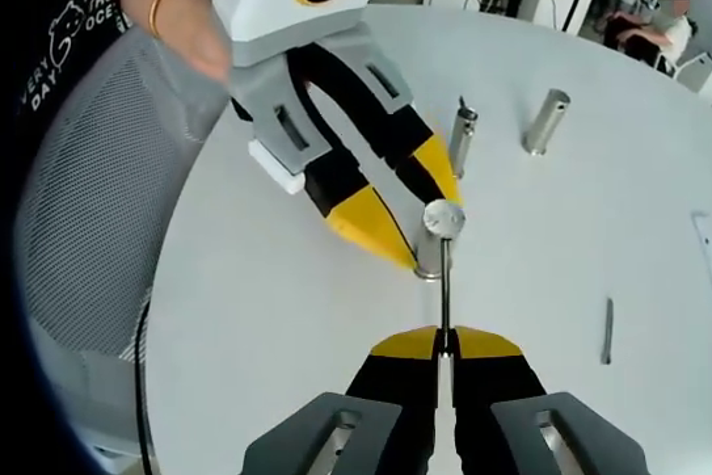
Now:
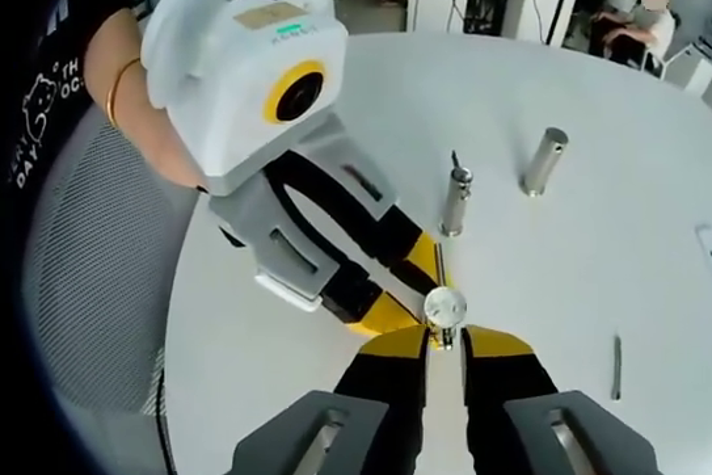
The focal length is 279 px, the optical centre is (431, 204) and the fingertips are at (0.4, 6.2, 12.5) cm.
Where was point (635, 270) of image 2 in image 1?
[629, 239]
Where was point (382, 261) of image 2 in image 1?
[388, 162]
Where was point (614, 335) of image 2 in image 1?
[606, 296]
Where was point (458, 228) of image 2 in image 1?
[460, 173]
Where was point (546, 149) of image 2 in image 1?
[548, 109]
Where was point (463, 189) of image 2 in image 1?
[468, 126]
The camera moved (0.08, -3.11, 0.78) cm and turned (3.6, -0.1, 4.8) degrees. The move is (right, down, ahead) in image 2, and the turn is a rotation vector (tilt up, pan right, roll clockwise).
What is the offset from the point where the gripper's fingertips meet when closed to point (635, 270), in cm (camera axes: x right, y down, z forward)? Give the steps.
In image 1: (629, 239)
Lens distortion: too large to triangulate
Estimated depth ≈ 20.0 cm
Right of the camera ≈ 18.6 cm
Down from the camera ≈ 6.1 cm
From the fingertips = (right, down, depth) - fingertips = (18.6, 6.1, 20.0) - (0.4, 6.2, 12.5) = (18.2, -0.1, 7.5) cm
Between the fingers? no
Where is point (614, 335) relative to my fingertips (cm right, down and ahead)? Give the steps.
In image 1: (606, 296)
Lens distortion: too large to triangulate
Estimated depth ≈ 16.7 cm
Right of the camera ≈ 14.4 cm
Down from the camera ≈ 10.3 cm
From the fingertips = (right, down, depth) - fingertips = (14.4, 10.3, 16.7) - (0.4, 6.2, 12.5) = (14.0, 4.1, 4.2) cm
Between the fingers? no
